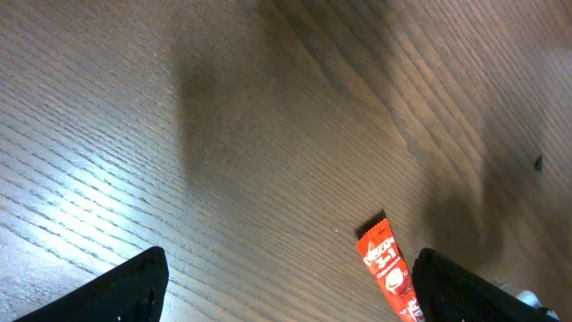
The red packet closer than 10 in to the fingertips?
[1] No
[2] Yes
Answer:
2
